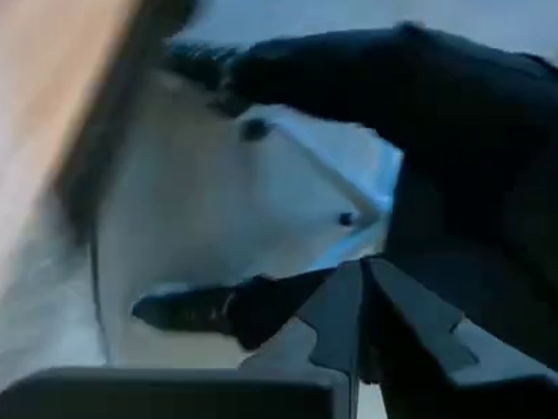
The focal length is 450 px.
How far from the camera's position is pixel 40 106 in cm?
16.4

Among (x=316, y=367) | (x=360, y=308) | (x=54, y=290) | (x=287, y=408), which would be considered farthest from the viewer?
(x=54, y=290)

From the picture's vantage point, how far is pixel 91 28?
0.575 feet

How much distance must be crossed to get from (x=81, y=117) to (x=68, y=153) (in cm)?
1.5

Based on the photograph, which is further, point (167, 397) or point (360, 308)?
point (360, 308)

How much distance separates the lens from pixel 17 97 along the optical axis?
0.524ft

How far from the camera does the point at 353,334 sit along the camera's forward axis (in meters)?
0.066

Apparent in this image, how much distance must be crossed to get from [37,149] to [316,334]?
0.453 feet

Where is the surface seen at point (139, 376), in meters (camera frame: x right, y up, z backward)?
(-0.011, -0.013, -0.035)

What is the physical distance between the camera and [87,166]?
173mm

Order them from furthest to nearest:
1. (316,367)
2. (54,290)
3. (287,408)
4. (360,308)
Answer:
(54,290), (360,308), (316,367), (287,408)

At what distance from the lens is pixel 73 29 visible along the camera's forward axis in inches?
6.74

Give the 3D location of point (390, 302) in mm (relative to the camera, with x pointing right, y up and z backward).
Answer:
(19, -16, -77)

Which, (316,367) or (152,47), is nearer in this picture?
(316,367)

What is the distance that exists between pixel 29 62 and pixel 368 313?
14.9 centimetres

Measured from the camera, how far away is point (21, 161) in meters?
0.159

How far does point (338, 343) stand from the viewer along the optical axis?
64mm

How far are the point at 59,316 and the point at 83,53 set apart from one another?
0.098m

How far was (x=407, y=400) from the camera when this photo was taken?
65 millimetres

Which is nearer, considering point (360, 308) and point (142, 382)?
point (142, 382)

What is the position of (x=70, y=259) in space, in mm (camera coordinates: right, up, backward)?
(-76, -18, -168)

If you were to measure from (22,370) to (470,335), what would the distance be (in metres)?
0.153

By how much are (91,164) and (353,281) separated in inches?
4.95
